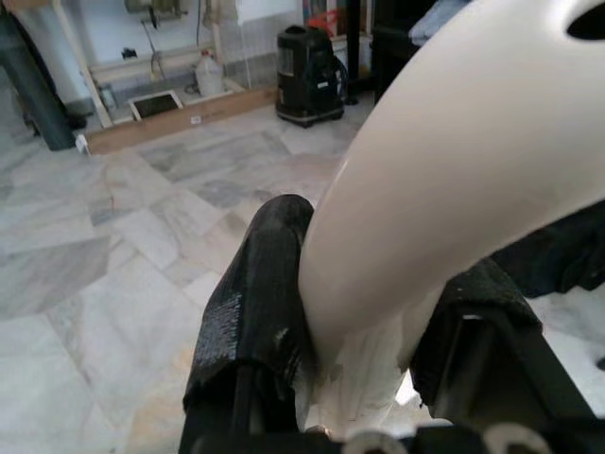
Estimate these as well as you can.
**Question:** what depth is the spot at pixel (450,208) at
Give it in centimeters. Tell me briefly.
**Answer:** 6.7 cm, roughly.

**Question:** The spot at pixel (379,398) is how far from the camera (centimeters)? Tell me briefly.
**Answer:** That's 8.3 cm.

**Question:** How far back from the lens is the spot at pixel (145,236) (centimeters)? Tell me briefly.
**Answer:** Approximately 124.1 cm.

